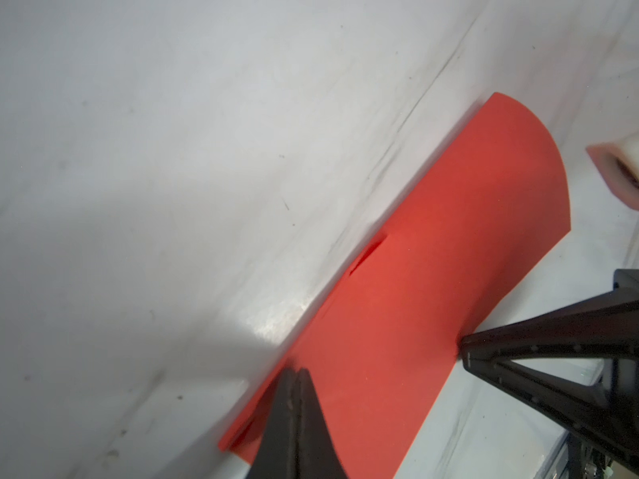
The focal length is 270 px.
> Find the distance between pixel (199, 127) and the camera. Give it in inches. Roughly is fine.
about 3 inches
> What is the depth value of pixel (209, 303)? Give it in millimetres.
about 80 millimetres
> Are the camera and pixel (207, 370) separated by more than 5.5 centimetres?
yes
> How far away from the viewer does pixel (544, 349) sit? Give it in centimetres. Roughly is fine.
about 14 centimetres
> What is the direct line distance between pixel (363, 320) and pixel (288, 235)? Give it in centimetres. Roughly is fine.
about 5 centimetres
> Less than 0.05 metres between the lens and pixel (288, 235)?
no
